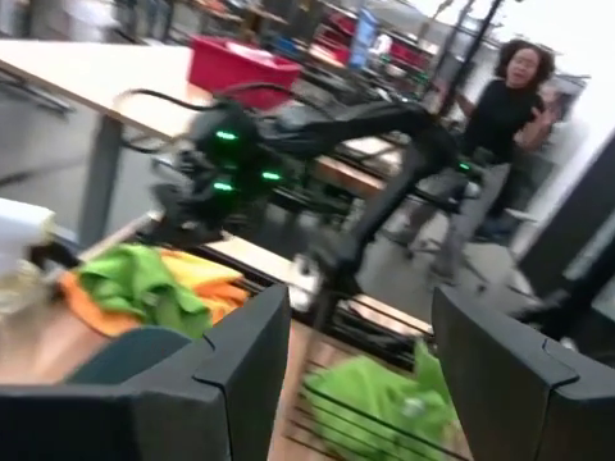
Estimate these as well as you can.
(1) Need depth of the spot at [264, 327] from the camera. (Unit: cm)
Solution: Estimated at 7.8 cm.
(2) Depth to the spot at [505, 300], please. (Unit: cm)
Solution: I'd estimate 328.3 cm.
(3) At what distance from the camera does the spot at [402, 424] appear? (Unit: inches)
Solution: The camera is 20.9 in from the spot at [402, 424].
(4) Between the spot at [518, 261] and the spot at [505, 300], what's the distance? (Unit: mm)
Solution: Just about 823 mm.
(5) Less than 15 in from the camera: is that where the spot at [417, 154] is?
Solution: no
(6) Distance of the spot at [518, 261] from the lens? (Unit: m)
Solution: About 3.925 m.
